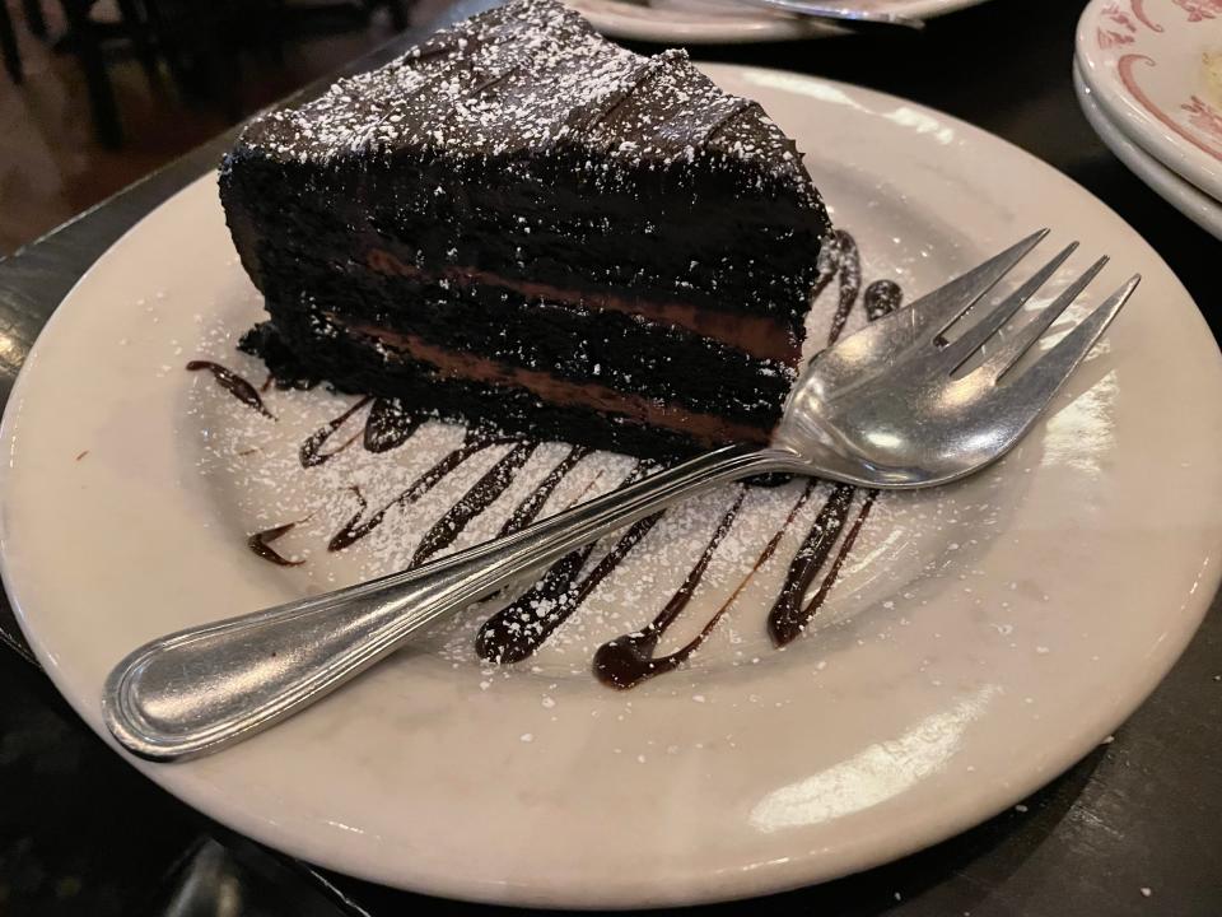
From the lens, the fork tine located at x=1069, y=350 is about 211mm away.
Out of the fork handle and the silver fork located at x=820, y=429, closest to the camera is the fork handle.
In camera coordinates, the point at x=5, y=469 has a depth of 202mm.
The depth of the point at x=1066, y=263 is 230mm.
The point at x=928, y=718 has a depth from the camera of 166mm.
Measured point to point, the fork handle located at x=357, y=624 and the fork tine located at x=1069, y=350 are 128mm apart.
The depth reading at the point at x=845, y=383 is 226mm.
